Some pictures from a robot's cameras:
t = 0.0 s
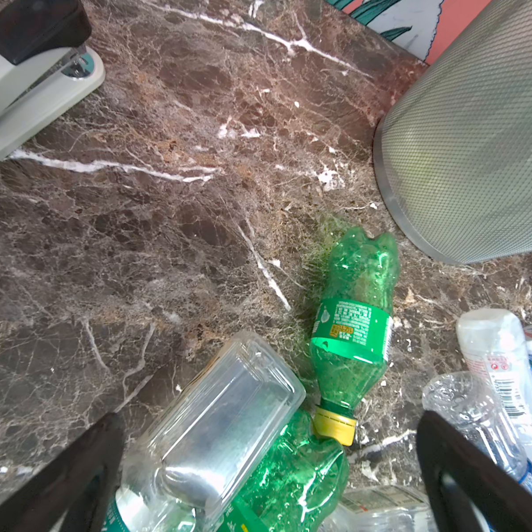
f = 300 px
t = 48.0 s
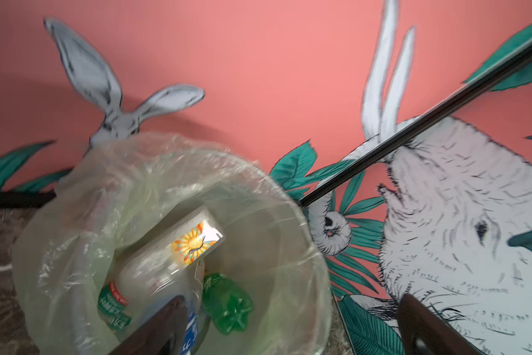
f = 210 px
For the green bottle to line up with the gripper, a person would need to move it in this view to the right.
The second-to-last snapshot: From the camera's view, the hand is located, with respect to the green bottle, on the left.
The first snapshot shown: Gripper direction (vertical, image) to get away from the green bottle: up.
